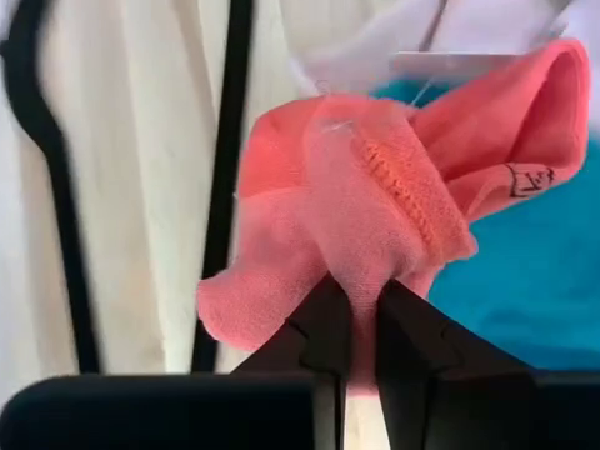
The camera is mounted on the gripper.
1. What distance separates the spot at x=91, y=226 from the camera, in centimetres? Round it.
22 centimetres
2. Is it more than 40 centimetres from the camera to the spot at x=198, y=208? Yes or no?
no
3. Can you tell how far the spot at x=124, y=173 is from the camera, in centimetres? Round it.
22 centimetres
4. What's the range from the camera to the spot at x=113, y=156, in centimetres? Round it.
22 centimetres
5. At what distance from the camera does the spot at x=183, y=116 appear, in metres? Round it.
0.21 metres
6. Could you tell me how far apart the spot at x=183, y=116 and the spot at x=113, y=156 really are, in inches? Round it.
2 inches
